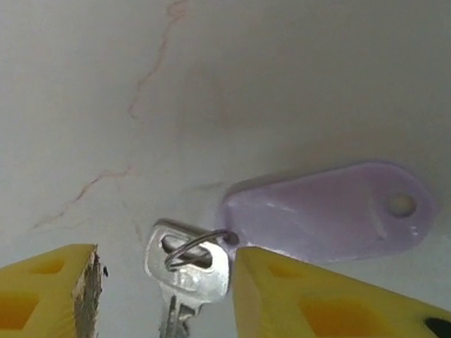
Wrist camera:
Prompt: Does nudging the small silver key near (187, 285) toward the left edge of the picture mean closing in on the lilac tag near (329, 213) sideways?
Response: no

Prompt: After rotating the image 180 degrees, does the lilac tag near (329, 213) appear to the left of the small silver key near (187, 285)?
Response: yes

